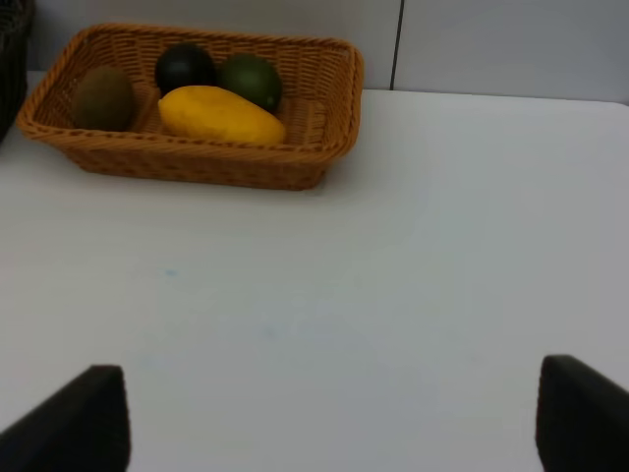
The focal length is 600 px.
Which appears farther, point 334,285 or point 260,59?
point 260,59

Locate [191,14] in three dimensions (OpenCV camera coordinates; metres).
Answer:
(-0.135, -0.241, 0.651)

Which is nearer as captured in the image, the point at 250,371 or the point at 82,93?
the point at 250,371

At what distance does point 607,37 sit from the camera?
635 millimetres

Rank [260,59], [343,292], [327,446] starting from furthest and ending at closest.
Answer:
[260,59] → [343,292] → [327,446]

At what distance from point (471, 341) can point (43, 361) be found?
31.2 centimetres

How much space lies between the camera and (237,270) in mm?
494

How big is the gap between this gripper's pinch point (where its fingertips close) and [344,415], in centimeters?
30.4

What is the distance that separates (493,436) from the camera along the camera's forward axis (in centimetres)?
40.5

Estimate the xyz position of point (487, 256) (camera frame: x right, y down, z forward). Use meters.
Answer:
(0.147, 0.015, 0.517)

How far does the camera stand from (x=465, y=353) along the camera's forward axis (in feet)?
1.471

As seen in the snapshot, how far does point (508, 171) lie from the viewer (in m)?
0.596

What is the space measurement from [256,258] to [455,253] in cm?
17.2

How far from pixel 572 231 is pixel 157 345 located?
1.214 feet

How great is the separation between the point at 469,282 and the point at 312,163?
0.164m

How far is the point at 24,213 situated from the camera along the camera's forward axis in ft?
1.737

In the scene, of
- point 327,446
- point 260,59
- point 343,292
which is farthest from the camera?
point 260,59

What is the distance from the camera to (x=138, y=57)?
65.2cm

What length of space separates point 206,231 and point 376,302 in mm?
162

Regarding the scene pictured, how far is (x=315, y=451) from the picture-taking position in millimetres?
392

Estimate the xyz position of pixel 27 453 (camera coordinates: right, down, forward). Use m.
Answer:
(-0.046, 0.034, 0.096)

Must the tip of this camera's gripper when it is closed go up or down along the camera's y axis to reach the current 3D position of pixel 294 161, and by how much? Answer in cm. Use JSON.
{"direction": "up", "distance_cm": 9.5}

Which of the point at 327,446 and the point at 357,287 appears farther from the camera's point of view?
the point at 357,287

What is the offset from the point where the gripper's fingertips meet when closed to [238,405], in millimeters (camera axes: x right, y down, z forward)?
(-56, 85, 292)

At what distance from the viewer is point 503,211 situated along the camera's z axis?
55.6 centimetres

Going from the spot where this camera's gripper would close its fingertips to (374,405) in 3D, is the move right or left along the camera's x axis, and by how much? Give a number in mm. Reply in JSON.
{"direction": "right", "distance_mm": 38}

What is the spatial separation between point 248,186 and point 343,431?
25.3cm
